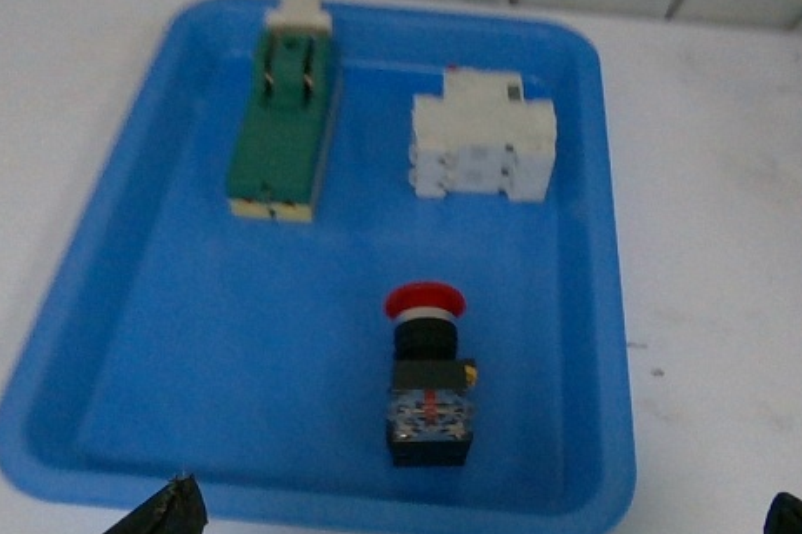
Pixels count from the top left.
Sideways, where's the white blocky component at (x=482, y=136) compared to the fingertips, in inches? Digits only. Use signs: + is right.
+1.2
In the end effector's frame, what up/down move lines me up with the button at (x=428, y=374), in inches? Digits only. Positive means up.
-3.6
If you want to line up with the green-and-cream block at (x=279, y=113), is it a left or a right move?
left
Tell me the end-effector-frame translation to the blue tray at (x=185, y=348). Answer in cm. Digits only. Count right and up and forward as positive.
(-11.9, -10.5, +21.7)
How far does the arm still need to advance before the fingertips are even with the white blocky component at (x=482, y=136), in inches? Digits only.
11.9
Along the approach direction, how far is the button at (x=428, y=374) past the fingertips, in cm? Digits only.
17.3
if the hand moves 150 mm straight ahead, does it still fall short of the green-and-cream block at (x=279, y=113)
yep
